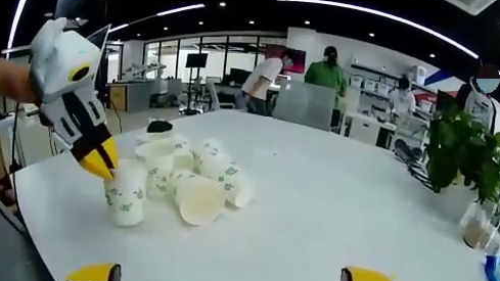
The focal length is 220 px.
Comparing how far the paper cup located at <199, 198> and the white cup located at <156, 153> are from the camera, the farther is the white cup.
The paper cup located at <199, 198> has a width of 72 millimeters.
